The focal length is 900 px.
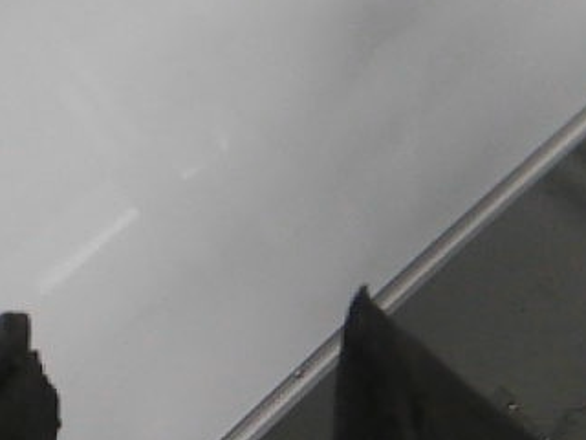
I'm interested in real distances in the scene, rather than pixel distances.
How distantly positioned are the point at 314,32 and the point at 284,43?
16 millimetres

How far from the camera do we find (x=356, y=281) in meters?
0.46

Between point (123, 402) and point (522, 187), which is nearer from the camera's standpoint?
point (123, 402)

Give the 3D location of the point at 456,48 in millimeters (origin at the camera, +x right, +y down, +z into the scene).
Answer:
(79, -83, 442)

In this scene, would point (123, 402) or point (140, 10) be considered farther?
point (123, 402)

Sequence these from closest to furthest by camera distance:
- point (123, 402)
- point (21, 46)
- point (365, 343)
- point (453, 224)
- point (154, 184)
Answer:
1. point (365, 343)
2. point (21, 46)
3. point (154, 184)
4. point (123, 402)
5. point (453, 224)

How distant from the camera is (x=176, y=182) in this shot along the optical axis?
371 mm

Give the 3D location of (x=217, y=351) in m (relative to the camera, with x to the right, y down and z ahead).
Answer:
(-0.035, 0.061, 0.420)

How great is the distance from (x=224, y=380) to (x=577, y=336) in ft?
2.90

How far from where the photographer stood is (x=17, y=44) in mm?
307

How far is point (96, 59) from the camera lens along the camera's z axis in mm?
329

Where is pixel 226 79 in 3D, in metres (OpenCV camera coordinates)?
(-0.027, -0.058, 0.368)

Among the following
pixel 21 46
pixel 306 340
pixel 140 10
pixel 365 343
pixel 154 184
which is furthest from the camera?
pixel 306 340

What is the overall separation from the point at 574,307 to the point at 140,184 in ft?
3.21

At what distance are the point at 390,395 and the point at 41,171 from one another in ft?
0.84

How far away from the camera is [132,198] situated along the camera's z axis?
36.1 centimetres

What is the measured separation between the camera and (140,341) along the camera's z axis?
0.39 meters

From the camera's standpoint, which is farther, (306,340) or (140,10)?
(306,340)

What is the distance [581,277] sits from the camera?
1.25 meters

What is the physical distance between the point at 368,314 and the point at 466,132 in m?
0.37

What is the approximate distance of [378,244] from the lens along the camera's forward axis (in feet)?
1.51

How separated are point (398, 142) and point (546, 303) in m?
0.85

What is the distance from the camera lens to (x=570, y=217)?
129.0cm
